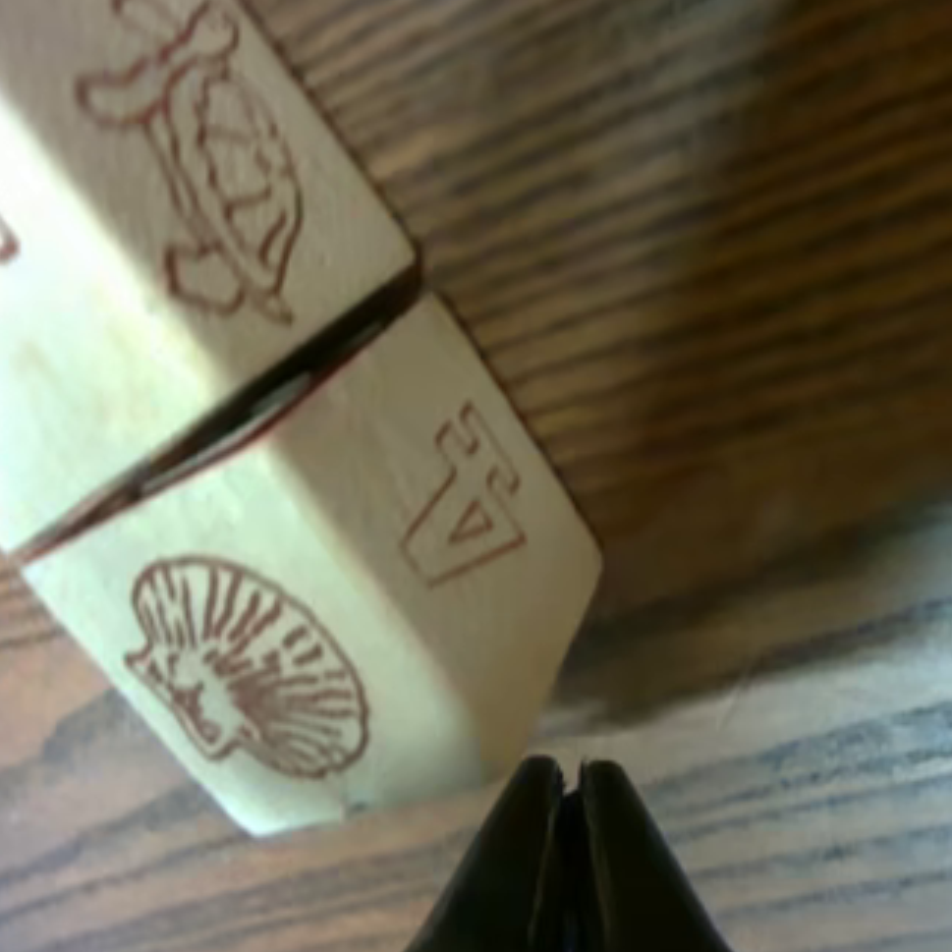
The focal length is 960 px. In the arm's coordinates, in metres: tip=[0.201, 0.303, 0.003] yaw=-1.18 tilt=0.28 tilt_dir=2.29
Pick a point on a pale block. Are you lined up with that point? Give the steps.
Pale block: at (322, 608)
Where the gripper would land: (596, 719)
Offset right in the picture ≈ -0.013 m
Offset up in the picture ≈ 0.036 m
Picture right, in the arm's axes = (cos(yaw), sin(yaw)) = (cos(-1.18), sin(-1.18)) = (0.381, -0.925)
Picture up, in the arm's axes = (-sin(yaw), cos(yaw)) = (0.925, 0.381)
Move = offset right × picture right + offset up × picture up = -0.013 × (0.381, -0.925) + 0.036 × (0.925, 0.381) = (0.028, 0.026) m
New position = tip + move = (0.201, 0.303) + (0.028, 0.026) = (0.229, 0.329) m
Distance to move = √(0.028² + 0.026²) = 0.038 m
Lined up (within 0.02 m)? 0.038 ≥ 0.02, so no
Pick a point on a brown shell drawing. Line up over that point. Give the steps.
Brown shell drawing: at (243, 667)
Where the gripper would land: (596, 719)
Offset right in the picture ≈ -0.021 m
Offset up in the picture ≈ 0.029 m
Picture right, in the arm's axes = (cos(yaw), sin(yaw)) = (cos(-1.18), sin(-1.18)) = (0.381, -0.925)
Picture up, in the arm's axes = (-sin(yaw), cos(yaw)) = (0.925, 0.381)
Move = offset right × picture right + offset up × picture up = -0.021 × (0.381, -0.925) + 0.029 × (0.925, 0.381) = (0.019, 0.030) m
New position = tip + move = (0.201, 0.303) + (0.019, 0.030) = (0.220, 0.333) m
Distance to move = √(0.019² + 0.030²) = 0.036 m
Lined up already (within 0.02 m)? 0.036 ≥ 0.02, so no
